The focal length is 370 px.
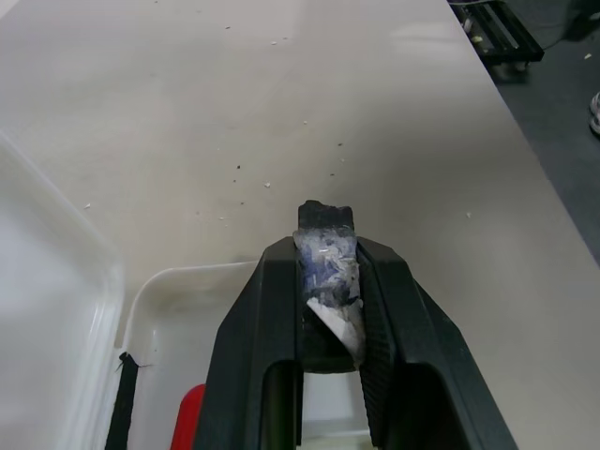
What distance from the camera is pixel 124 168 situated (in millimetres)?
235

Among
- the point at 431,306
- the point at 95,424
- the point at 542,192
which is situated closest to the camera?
the point at 431,306

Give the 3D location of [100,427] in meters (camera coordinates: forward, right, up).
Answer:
(0.141, -0.077, -0.078)

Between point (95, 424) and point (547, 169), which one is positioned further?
point (547, 169)

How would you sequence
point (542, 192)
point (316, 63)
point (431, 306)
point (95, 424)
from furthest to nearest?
point (316, 63) → point (542, 192) → point (95, 424) → point (431, 306)

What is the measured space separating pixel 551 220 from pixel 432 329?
16.6cm

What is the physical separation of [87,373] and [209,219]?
91 mm

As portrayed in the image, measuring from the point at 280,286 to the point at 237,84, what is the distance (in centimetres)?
25.4

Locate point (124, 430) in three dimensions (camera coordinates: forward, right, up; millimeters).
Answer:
(140, -67, -78)

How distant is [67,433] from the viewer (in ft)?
0.459

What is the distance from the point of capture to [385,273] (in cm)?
7.4

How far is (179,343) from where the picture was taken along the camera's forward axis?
0.158 metres

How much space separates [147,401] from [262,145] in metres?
0.157

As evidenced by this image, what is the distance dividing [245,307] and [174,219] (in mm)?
150

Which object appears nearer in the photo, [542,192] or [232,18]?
[542,192]

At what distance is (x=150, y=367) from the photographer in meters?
0.154

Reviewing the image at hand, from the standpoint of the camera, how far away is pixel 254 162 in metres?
0.228

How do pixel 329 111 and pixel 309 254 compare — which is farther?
pixel 329 111

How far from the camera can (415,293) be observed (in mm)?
69

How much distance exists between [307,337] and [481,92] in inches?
10.03

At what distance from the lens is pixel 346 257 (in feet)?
0.277

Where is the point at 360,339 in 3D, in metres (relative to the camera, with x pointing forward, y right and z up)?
(0.073, 0.012, -0.022)

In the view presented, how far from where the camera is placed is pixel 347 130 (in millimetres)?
241
